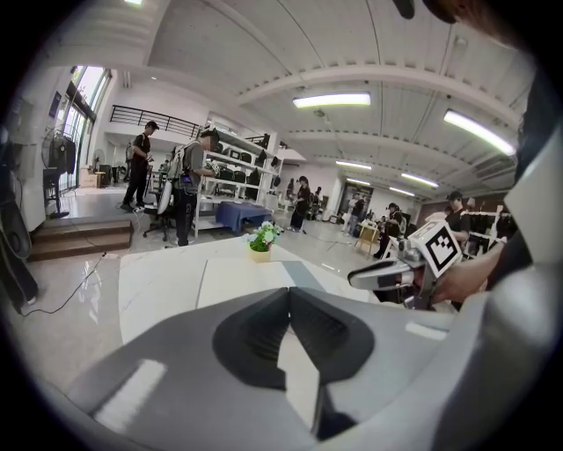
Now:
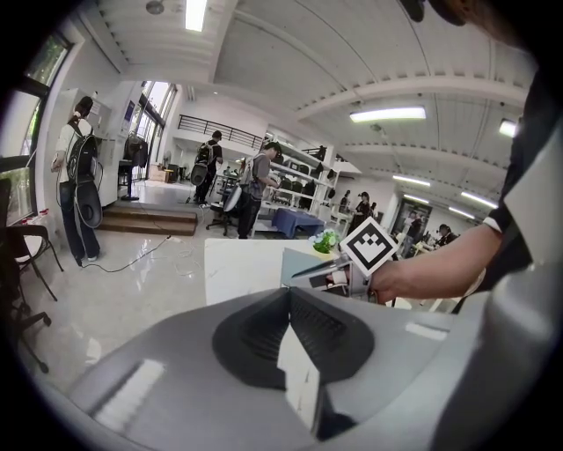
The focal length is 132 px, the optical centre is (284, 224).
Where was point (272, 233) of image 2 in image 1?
[218, 230]
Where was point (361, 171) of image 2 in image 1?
[305, 158]
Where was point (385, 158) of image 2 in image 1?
[328, 144]
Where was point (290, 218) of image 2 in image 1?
[235, 211]
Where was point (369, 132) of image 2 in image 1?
[312, 118]
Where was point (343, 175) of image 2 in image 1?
[287, 163]
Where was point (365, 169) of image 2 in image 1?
[309, 156]
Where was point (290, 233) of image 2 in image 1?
[237, 227]
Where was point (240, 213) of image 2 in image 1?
[175, 213]
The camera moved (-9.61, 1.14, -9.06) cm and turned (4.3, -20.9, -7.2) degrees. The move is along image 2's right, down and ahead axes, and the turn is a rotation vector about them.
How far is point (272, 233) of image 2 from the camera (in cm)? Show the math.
Match in image 1: (218, 230)
Lens distortion: small
Without the rotation = (218, 230) rotated by (-4.3, 20.9, 7.2) degrees = (270, 234)
Shift in x = 270 - 272 = -2 px, too small to triangulate
Estimated depth ≈ 291.4 cm
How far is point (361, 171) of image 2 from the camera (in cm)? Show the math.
Match in image 1: (305, 158)
Lens distortion: too large to triangulate
Estimated depth ≈ 446.0 cm
